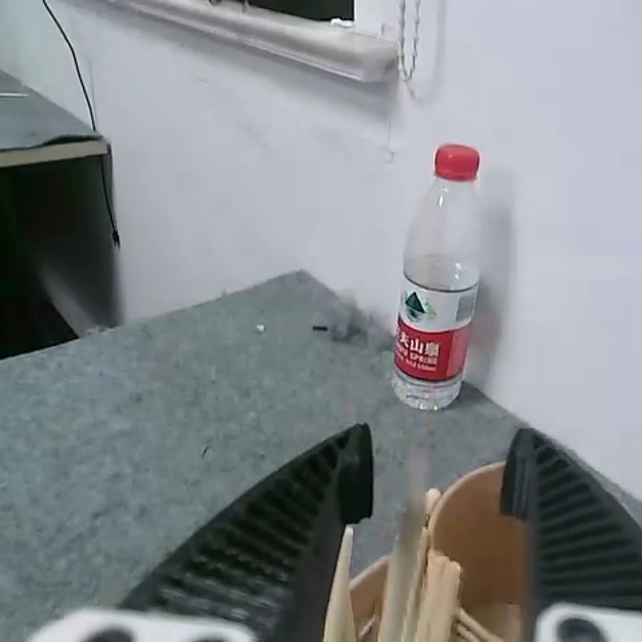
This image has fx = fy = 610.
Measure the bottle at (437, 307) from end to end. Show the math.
Physical span ≈ 22.0 cm
Edge pixels: (427, 410), (453, 145)
Apparent span = √((453 − 427)² + (410 − 145)²) = 266 px
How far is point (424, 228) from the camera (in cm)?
45.7
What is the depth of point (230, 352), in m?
0.564
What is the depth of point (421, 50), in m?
0.489
